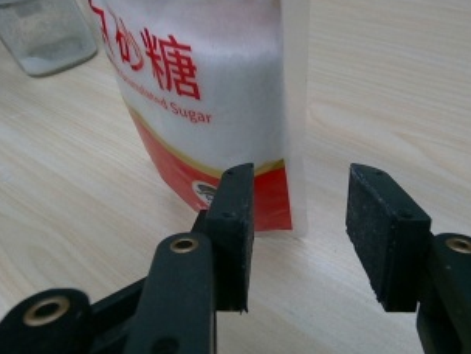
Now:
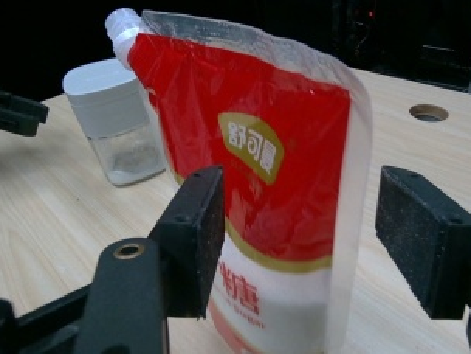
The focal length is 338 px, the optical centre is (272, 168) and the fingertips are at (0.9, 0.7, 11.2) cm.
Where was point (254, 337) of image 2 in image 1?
[201, 149]
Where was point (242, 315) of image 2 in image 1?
[181, 115]
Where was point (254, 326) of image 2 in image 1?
[199, 125]
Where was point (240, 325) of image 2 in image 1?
[182, 135]
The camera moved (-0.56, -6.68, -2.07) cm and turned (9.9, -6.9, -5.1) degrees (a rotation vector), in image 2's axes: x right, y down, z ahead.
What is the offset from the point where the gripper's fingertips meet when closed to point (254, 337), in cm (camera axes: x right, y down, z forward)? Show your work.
In image 1: (201, 149)
Lens distortion: small
Corrected for the turn = (201, 149) rotated by (-9.9, 6.9, 5.1) degrees = (242, 203)
Disparity in y = 203 − 337 = -134 px
Pixels from centre = 203 − 168 = 35 px
Depth = (focal length × move down − pixels from centre × move ahead) ÷ disparity = (338 × (-6.68) − 35 × (-2.07)) ÷ (-134) = (-2257.84 − (-72.45)) ÷ (-134) = -2185.39 ÷ (-134) = 16.3 cm
Right of the camera = (x − centre x) × depth ÷ focal length = (254 − 272) × 16.3 ÷ 338 = -0.9 cm
Down from the camera = (y − centre y) × depth ÷ focal length = (337 − 168) × 16.3 ÷ 338 = 8.2 cm
Offset = (right, down, depth) − fingertips = (-0.9, 8.2, 16.3) − (0.9, 0.7, 11.2) = (-1.8, 7.5, 5.1) cm
Would the fingertips close on that exact spot? no
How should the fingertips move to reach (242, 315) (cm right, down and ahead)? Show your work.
In image 1: (181, 115)
Lens distortion: small
Corrected for the turn = (181, 115) rotated by (-9.9, 6.9, 5.1) degrees = (227, 169)
Disparity in y = 169 − 315 = -146 px
Pixels from centre = 169 − 168 = 1 px
Depth = (focal length × move down − pixels from centre × move ahead) ÷ disparity = (338 × (-6.68) − 1 × (-2.07)) ÷ (-146) = (-2257.84 − (-2.07)) ÷ (-146) = -2255.77 ÷ (-146) = 15.5 cm
Right of the camera = (x − centre x) × depth ÷ focal length = (242 − 272) × 15.5 ÷ 338 = -1.4 cm
Down from the camera = (y − centre y) × depth ÷ focal length = (315 − 168) × 15.5 ÷ 338 = 6.7 cm
Offset = (right, down, depth) − fingertips = (-1.4, 6.7, 15.5) − (0.9, 0.7, 11.2) = (-2.3, 6.0, 4.3) cm
Would the fingertips close on that exact spot? no
